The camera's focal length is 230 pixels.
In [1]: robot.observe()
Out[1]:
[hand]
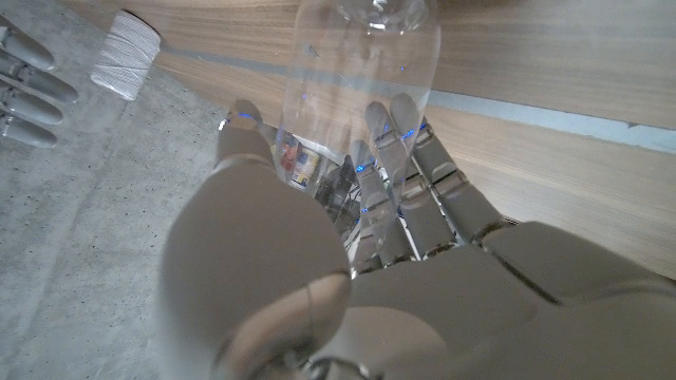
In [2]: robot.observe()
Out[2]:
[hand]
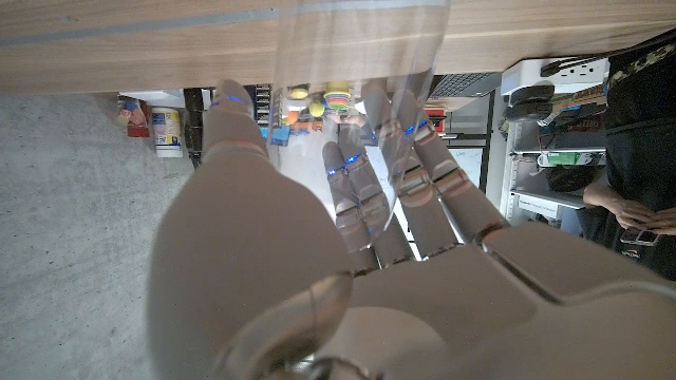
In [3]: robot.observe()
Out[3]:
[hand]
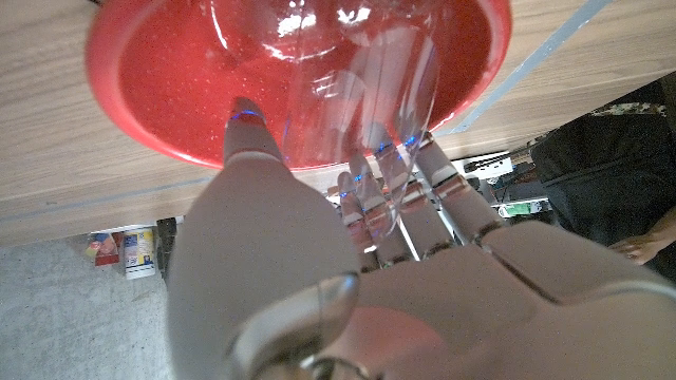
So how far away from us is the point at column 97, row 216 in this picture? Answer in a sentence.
That's 48.3 centimeters.
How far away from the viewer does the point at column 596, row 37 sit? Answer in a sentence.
That's 17.9 centimeters.
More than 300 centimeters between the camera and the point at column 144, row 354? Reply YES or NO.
NO
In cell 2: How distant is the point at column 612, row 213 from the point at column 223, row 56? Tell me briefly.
Looks like 157.0 centimeters.
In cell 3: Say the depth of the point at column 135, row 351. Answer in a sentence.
I'd estimate 108.1 centimeters.
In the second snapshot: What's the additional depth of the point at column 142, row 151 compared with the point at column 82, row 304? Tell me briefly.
Roughly 21.2 centimeters farther from the camera.
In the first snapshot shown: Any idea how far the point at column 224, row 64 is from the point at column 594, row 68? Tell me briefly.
roughly 37.6 centimeters
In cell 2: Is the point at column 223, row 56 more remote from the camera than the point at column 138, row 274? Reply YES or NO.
NO
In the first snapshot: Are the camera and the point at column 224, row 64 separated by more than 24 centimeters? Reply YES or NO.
YES
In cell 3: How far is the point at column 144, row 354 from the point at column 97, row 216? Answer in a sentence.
I'd say 100.4 centimeters.
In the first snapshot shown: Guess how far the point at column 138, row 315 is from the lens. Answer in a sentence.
The camera is 82.3 centimeters from the point at column 138, row 315.
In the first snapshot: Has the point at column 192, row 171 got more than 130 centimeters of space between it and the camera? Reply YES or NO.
NO
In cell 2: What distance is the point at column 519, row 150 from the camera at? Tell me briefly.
186.7 centimeters or so.
